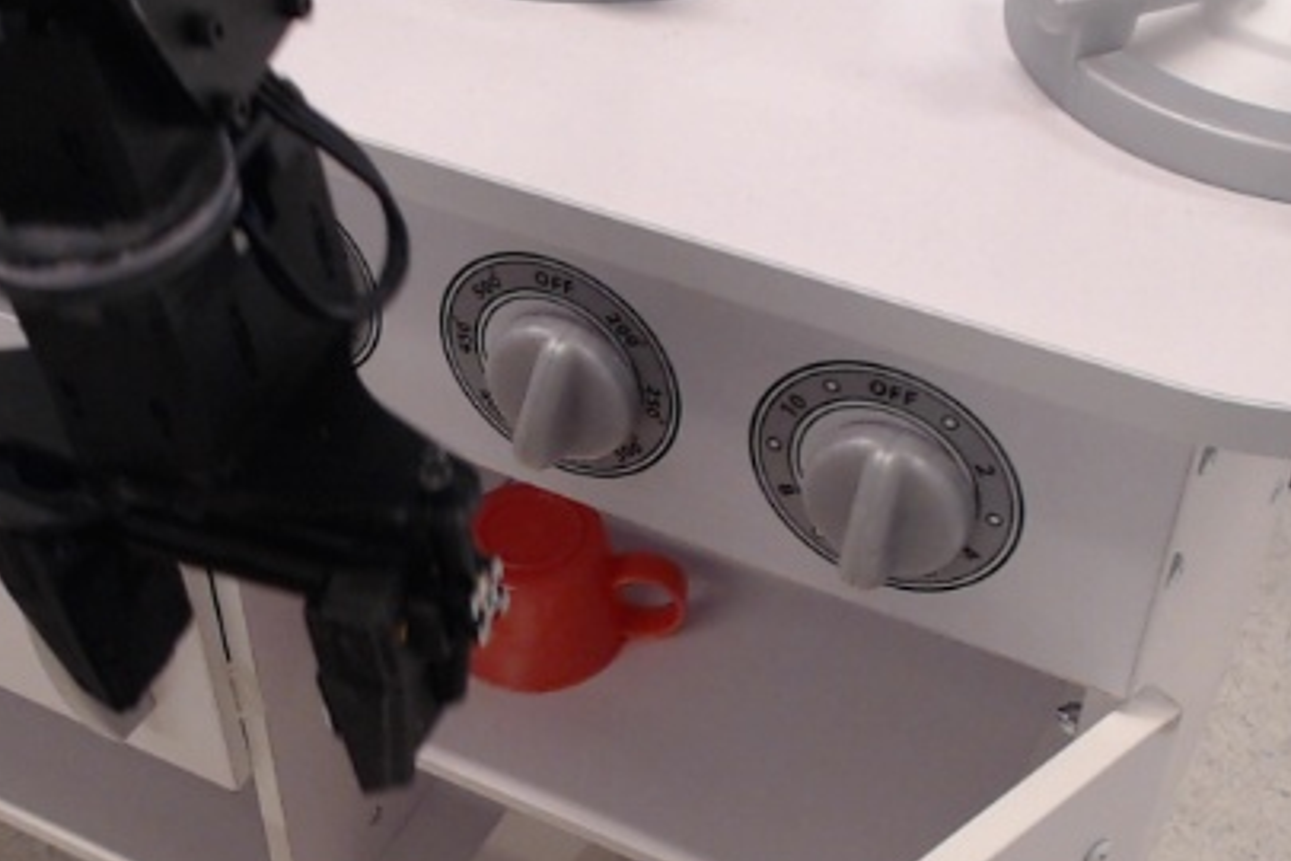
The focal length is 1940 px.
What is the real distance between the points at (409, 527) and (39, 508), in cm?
6.8
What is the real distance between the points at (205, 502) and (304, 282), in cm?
3.8
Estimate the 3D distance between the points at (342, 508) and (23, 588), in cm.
7.4
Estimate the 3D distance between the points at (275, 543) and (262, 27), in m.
0.082
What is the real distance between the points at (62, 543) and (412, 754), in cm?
6.8
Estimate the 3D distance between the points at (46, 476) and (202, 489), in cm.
4.5
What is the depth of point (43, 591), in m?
0.326
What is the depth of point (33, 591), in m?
0.327
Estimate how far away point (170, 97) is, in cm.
24.9
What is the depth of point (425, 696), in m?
0.332
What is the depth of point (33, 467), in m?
0.319
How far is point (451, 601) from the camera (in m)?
0.294
